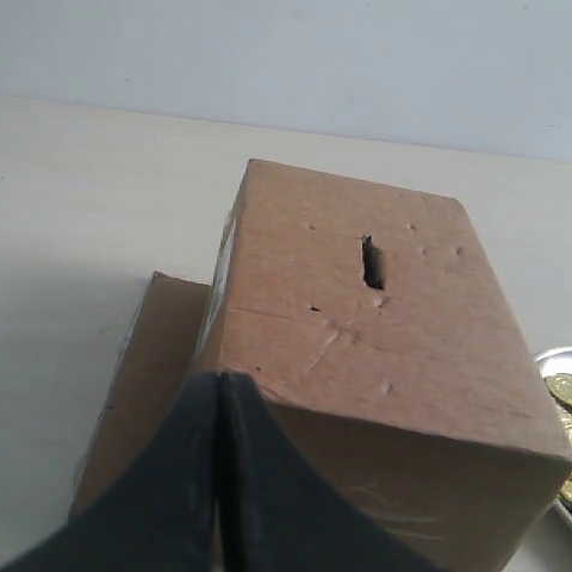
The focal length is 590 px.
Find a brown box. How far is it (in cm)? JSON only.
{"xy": [402, 381], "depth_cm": 22.2}
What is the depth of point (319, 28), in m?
0.605
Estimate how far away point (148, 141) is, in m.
0.598
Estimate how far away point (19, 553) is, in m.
0.254
